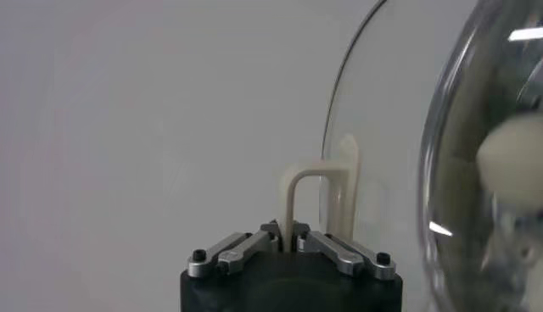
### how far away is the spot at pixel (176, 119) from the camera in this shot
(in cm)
Roughly 51.0 centimeters.

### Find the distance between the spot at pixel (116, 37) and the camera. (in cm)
Roughly 48.5 centimeters.

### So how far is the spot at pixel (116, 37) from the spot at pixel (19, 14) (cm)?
Roughly 19.4 centimeters.

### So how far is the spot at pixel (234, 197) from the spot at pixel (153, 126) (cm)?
Roughly 19.8 centimeters.

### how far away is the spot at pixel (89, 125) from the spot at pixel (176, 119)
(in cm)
Roughly 16.7 centimeters.

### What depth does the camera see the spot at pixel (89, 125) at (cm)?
Roughly 51.9 centimeters.

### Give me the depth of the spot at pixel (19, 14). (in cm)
Roughly 50.4 centimeters.

